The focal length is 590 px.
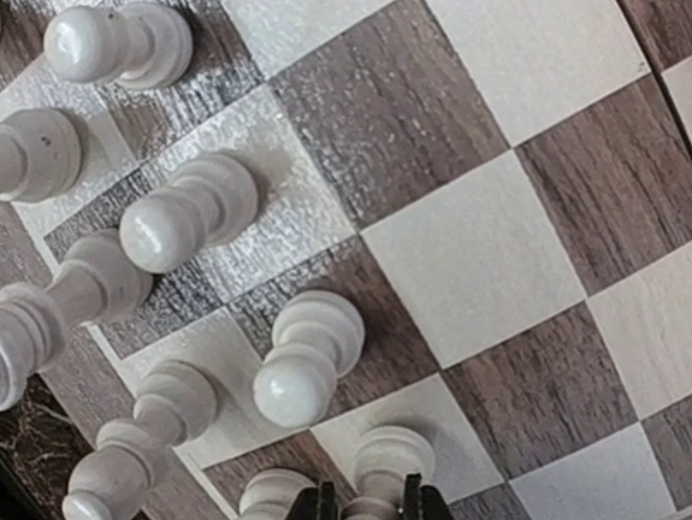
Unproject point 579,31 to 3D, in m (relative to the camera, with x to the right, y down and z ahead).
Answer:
(0.038, -0.037, 0.086)

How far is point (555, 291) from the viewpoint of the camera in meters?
0.10

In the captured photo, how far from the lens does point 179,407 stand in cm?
10.8

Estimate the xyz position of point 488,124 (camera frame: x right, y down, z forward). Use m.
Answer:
(0.023, -0.022, 0.093)

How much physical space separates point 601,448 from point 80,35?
0.12m

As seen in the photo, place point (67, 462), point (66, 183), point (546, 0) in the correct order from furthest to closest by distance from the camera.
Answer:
1. point (67, 462)
2. point (66, 183)
3. point (546, 0)

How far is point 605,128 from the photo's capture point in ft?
0.29

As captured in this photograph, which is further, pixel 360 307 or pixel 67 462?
pixel 67 462

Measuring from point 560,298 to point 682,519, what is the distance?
0.07 meters

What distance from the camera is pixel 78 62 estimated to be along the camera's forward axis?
2.87 inches

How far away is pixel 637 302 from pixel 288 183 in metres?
0.07

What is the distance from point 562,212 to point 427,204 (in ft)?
0.08

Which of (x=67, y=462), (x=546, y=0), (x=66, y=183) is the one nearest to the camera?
(x=546, y=0)

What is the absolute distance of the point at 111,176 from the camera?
0.11 m

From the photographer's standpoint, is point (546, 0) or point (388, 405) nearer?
point (546, 0)

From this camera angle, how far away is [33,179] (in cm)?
9.5

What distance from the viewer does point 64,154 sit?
0.330 feet

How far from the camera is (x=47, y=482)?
6.77 inches

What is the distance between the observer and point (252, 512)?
0.11 m

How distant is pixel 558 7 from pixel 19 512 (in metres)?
0.22

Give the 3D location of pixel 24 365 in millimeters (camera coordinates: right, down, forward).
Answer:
(-45, 15, 74)

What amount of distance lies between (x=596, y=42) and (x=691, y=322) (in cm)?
5.5
